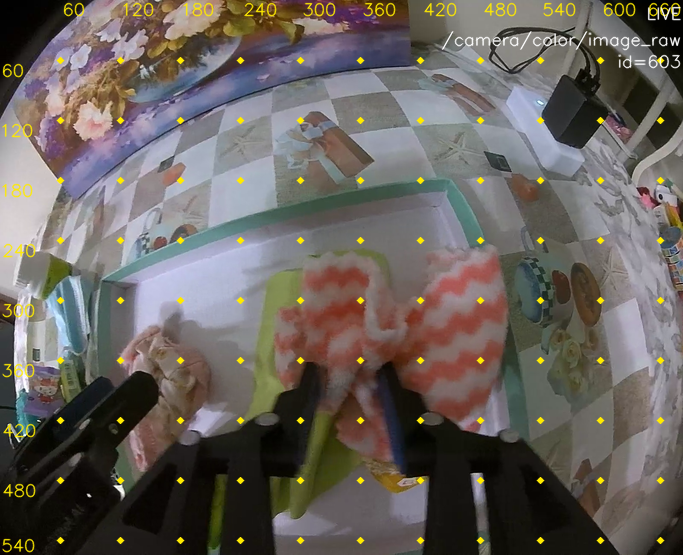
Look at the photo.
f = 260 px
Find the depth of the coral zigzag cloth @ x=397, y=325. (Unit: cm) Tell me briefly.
Around 10.8 centimeters.
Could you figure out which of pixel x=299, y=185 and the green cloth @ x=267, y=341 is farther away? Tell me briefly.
I think pixel x=299, y=185.
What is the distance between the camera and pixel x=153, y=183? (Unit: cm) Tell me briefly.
21.4 centimeters, roughly.
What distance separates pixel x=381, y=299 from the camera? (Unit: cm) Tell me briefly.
I'd estimate 11.1 centimeters.
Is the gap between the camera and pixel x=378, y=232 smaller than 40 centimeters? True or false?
True
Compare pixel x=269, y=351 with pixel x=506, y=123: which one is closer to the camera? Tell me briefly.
Should be pixel x=269, y=351.
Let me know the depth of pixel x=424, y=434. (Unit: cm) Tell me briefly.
About 7.1 centimeters.
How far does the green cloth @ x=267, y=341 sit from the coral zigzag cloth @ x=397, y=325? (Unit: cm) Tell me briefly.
About 8.6 centimeters.
